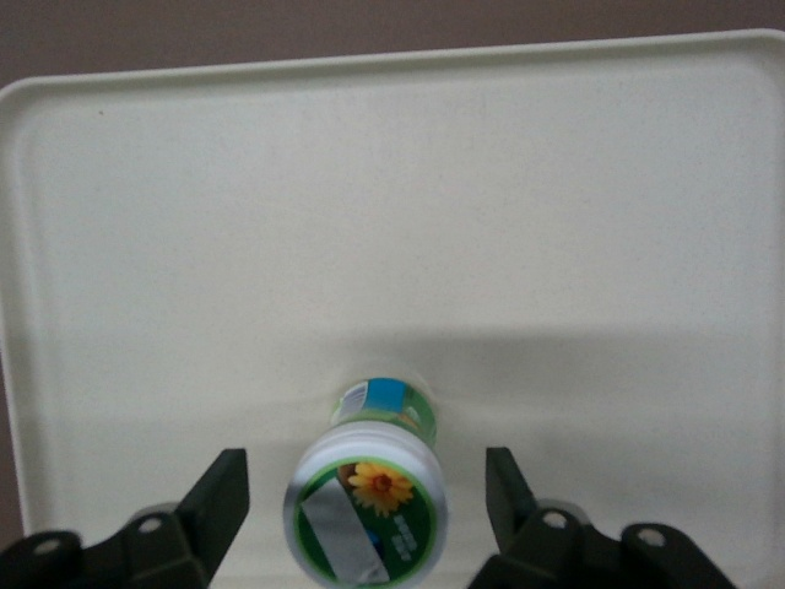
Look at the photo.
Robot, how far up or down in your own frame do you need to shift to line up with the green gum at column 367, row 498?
The green gum at column 367, row 498 is 0.011 meters down.

